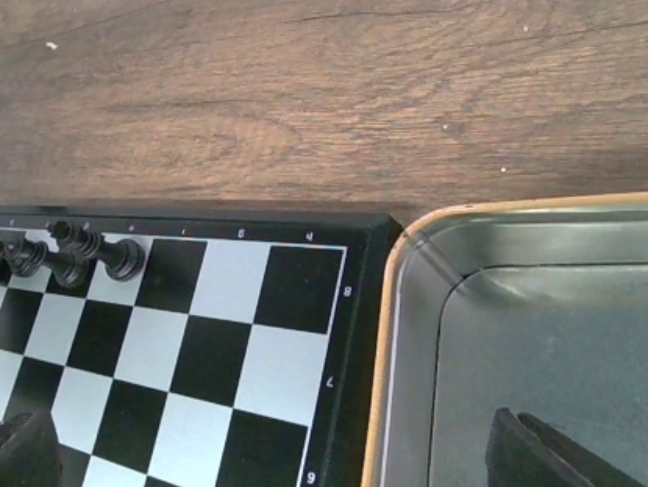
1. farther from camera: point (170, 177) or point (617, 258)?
Of point (170, 177) and point (617, 258), the one farther from the camera is point (170, 177).
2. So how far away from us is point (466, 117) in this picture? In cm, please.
The image puts point (466, 117) at a depth of 24.0 cm.
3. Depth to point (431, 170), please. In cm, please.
Point (431, 170) appears at a camera distance of 23.9 cm.
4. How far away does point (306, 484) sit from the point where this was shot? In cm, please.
Measured from the camera, point (306, 484) is 20.1 cm away.
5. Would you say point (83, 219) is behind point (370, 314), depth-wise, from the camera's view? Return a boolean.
True
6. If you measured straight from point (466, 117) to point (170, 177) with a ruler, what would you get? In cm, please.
The actual distance between point (466, 117) and point (170, 177) is close to 14.6 cm.
